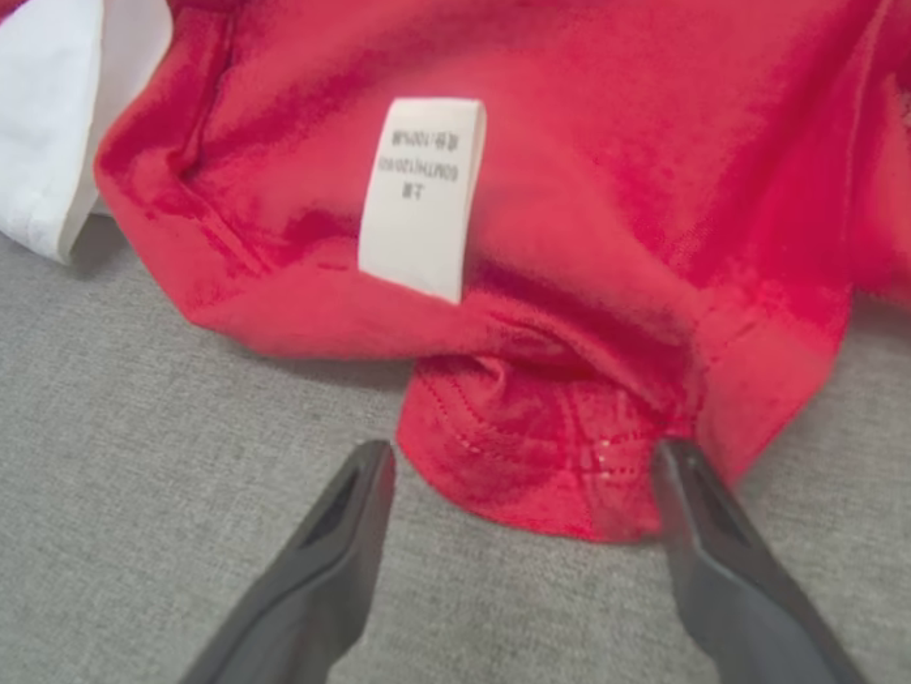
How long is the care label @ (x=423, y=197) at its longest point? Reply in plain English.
Around 1.2 inches, longest side.
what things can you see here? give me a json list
["red garment", "white tag with printed text", "white fabric piece", "grey fabric surface", "two dark gripper fingers"]
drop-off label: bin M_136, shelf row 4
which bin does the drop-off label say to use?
the label says to use bin M_136.
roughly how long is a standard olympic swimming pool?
50 metres
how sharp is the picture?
a bit soft and blurry
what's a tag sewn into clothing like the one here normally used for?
it tells you things like the fabric content and size of the item.
